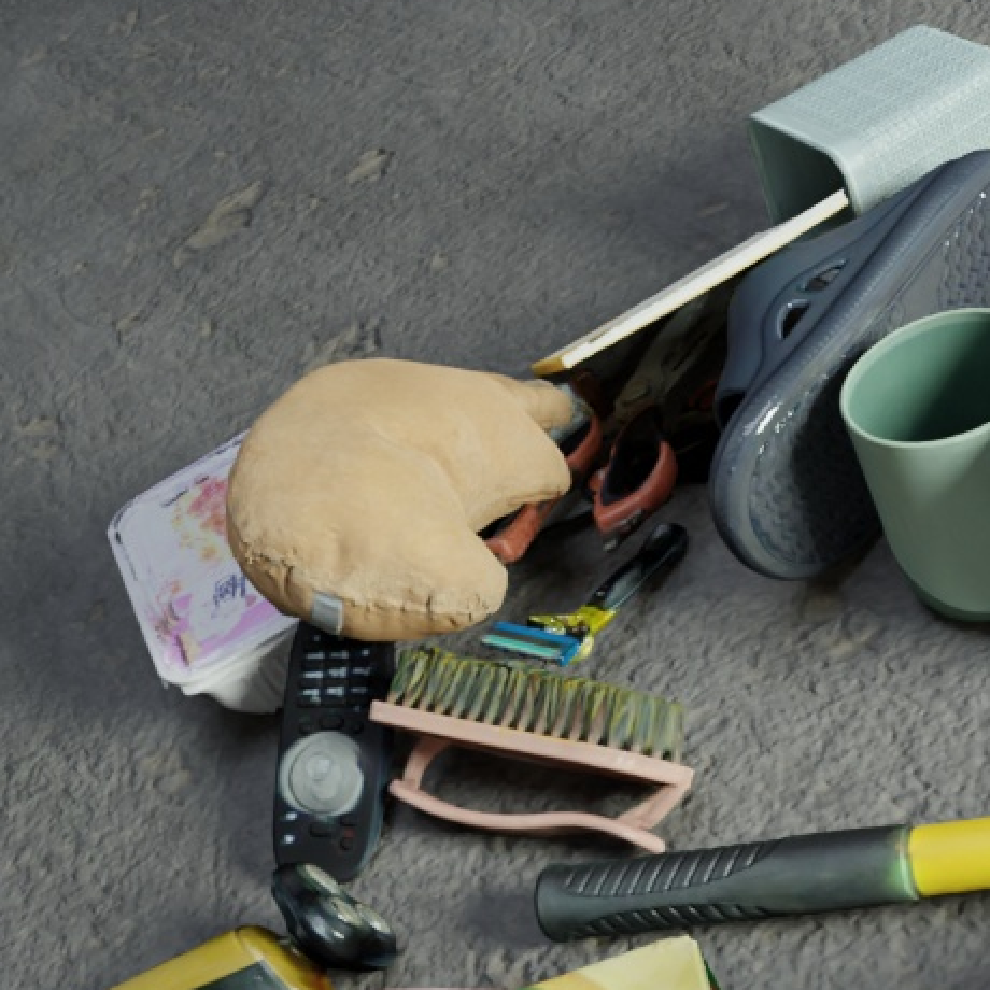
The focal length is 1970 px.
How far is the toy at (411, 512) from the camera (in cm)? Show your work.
Edge pixels: (227, 490), (567, 490)
Actual size ≈ 15.6 cm
Apparent size = 567 − 227 = 340 px
Depth = focal length × actual size / apparent size = 1970 × 15.6 / 340 = 90.4 cm
